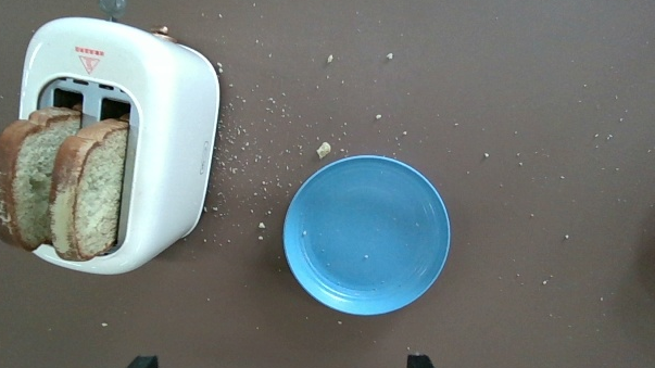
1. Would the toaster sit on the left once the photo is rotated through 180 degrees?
No.
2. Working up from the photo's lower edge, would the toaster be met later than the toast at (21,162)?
Yes.
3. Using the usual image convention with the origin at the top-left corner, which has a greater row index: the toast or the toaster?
The toast.
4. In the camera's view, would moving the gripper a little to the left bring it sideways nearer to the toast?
Yes.
